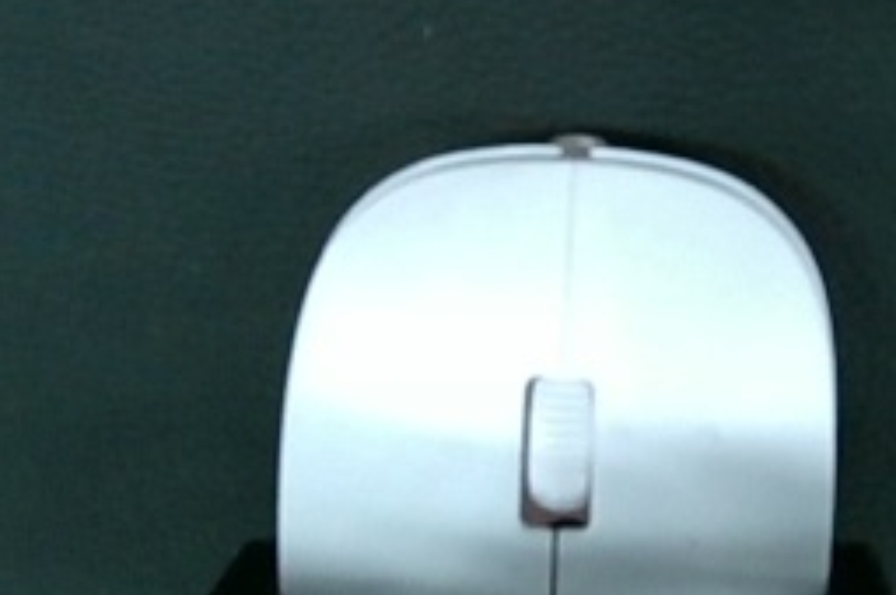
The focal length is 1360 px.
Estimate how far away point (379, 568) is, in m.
0.138
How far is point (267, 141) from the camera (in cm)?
15.0
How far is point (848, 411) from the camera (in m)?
0.155
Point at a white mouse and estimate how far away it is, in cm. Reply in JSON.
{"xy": [554, 425], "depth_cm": 13.4}
